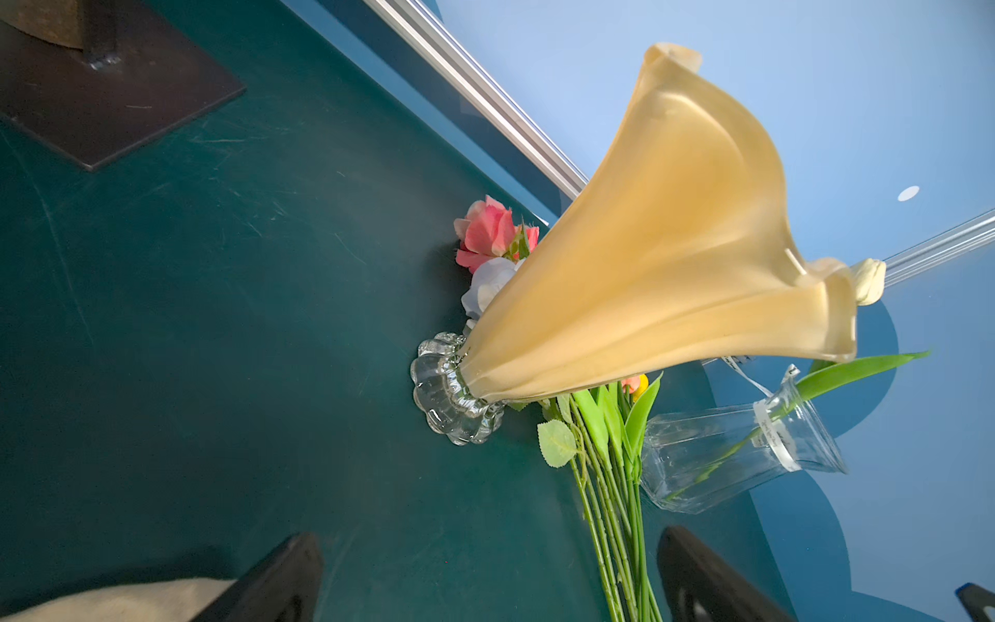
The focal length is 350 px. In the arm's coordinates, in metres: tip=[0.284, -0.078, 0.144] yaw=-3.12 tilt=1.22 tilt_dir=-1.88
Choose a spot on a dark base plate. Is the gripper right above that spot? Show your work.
Dark base plate: at (95, 113)
Where the gripper would land: (321, 563)
Error right in the picture ≈ -0.175 m
Error up in the picture ≈ 0.187 m
Picture right, in the arm's axes = (cos(yaw), sin(yaw)) = (cos(-3.12), sin(-3.12)) = (-1.000, -0.022)
Picture up, in the arm's axes = (-sin(yaw), cos(yaw)) = (0.022, -1.000)
Move = error right * picture right + error up * picture up = -0.175 * (-1.000, -0.022) + 0.187 * (0.022, -1.000) = (0.179, -0.183) m
Target = tip + move = (0.284, -0.078) + (0.179, -0.183) = (0.463, -0.261) m
Length of the move = sqrt(0.179^2 + (-0.183)^2) = 0.256 m
Lined up (within 0.02 m)? 0.256 >= 0.02, so no
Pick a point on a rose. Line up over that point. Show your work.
Rose: at (488, 234)
Where the gripper would land: (321, 563)
Error right in the picture ≈ 0.068 m
Error up in the picture ≈ 0.242 m
Picture right, in the arm's axes = (cos(yaw), sin(yaw)) = (cos(-3.12), sin(-3.12)) = (-1.000, -0.022)
Picture up, in the arm's axes = (-sin(yaw), cos(yaw)) = (0.022, -1.000)
Move = error right * picture right + error up * picture up = 0.068 * (-1.000, -0.022) + 0.242 * (0.022, -1.000) = (-0.063, -0.243) m
Target = tip + move = (0.284, -0.078) + (-0.063, -0.243) = (0.221, -0.321) m
Length of the move = sqrt((-0.063)^2 + (-0.243)^2) = 0.251 m
Already lined up (within 0.02 m)? 0.251 >= 0.02, so no
